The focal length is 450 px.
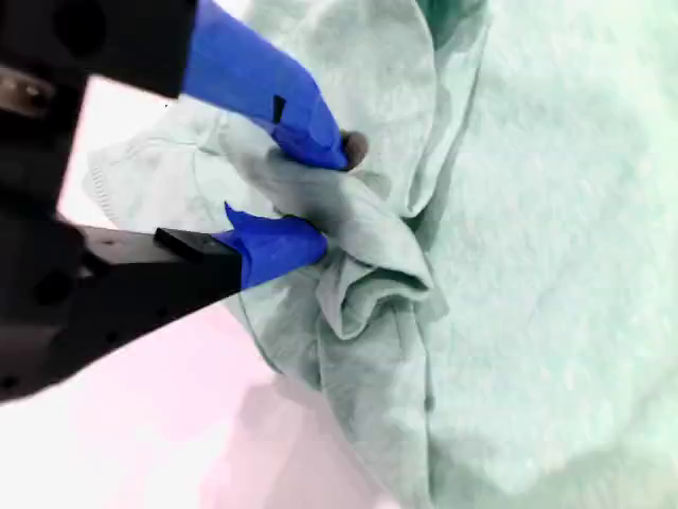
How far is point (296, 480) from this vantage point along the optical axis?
16.5 cm

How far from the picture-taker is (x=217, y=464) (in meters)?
0.191

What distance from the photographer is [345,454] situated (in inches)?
6.07

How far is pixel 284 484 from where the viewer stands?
16.8cm

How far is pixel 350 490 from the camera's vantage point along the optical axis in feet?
0.491
